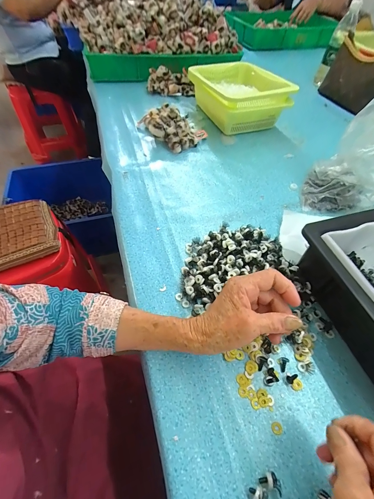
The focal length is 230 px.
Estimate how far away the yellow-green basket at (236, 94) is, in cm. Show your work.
Edge pixels: (195, 99), (298, 89)
True span ≈ 28.9 cm
Span in the image = sqrt((298 - 195)^2 + (99 - 89)^2) = 103 px
Distance from the camera = focal length * true span / span in the image = 230 * 28.9 / 103 = 64.5 cm
